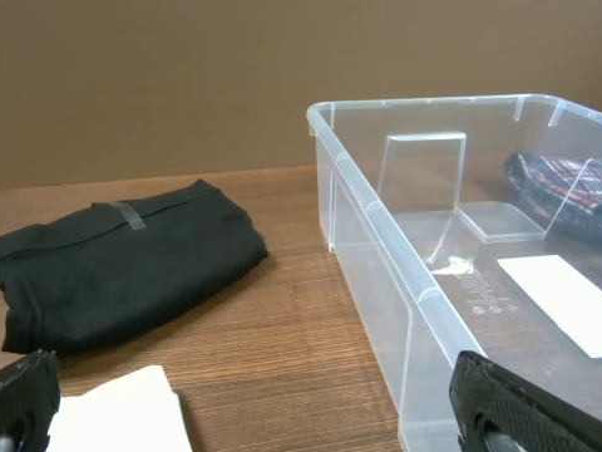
- How much left-right adjustment before the fingers are lined up with the black garment near x=97, y=276?
- Looks like 0.136 meters left.
- The black garment near x=97, y=276: how far in front of the fingers, along the direction the hand points?
- It's 0.219 meters.
